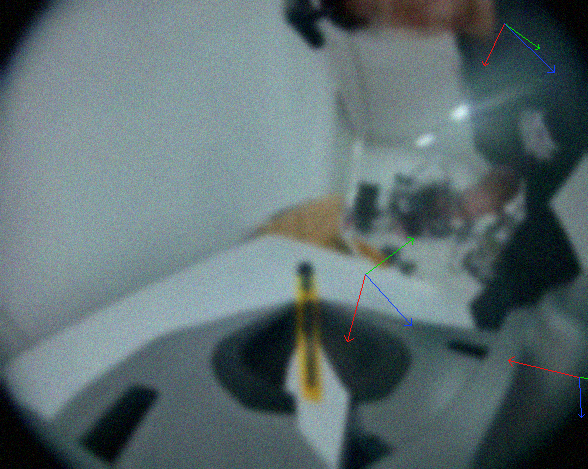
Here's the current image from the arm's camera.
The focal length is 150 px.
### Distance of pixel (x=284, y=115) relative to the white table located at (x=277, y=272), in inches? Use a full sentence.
Between the white table located at (x=277, y=272) and pixel (x=284, y=115), the distance is 32.0 in.

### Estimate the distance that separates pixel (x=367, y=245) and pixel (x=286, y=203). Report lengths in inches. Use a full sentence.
distance from pixel (x=367, y=245) to pixel (x=286, y=203) is roughly 53.2 in

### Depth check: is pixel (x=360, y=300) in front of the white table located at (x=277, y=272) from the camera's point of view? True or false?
true

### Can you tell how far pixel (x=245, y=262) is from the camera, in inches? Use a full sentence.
The z-distance from the camera to pixel (x=245, y=262) is 14.1 in.

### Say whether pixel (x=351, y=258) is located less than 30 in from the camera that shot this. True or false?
true

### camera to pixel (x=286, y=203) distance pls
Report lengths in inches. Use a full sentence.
Relative to the camera, pixel (x=286, y=203) sits at a depth of 37.1 in.

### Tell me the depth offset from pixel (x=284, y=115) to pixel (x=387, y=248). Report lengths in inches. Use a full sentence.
Subtracting the depth of pixel (x=284, y=115) from that of pixel (x=387, y=248) gives 67.6 in.

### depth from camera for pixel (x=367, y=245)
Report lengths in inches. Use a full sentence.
The camera is separated from pixel (x=367, y=245) by 70.1 in.

